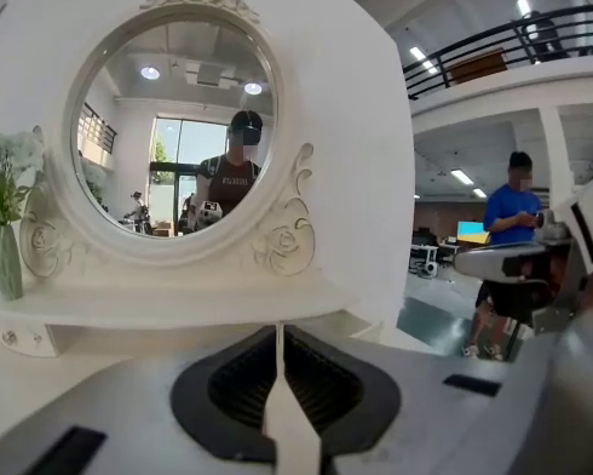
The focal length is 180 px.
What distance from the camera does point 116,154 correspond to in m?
0.24

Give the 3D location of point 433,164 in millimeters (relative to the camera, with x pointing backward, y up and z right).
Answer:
(-3627, 1685, 3256)

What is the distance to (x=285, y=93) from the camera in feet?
1.14

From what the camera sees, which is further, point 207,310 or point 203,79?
point 203,79

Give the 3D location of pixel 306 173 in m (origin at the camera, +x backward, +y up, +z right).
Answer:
(-0.400, 0.144, 0.025)

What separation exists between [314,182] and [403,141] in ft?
1.76

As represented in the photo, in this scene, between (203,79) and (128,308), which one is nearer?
(128,308)

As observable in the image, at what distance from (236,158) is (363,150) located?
1.367ft

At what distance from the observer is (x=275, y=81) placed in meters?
0.35

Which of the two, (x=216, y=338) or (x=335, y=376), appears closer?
(x=335, y=376)

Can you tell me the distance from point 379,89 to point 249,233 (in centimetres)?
75.3

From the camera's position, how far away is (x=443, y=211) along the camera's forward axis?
462.1cm

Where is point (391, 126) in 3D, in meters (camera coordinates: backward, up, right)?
(-0.626, 0.437, 0.387)

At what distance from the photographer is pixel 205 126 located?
31.5 cm

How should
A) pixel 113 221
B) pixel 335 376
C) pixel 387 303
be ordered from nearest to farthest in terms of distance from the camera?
pixel 335 376
pixel 113 221
pixel 387 303

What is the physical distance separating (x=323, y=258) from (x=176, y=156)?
43.8 centimetres

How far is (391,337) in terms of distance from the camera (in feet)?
1.16

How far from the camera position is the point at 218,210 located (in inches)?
13.37

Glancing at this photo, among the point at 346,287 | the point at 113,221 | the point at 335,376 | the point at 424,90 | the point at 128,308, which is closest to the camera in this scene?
the point at 335,376

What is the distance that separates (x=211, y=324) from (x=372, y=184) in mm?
598

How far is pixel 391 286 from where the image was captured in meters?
0.72

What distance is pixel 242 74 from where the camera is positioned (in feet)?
1.08

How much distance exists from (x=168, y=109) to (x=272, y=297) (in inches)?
17.37
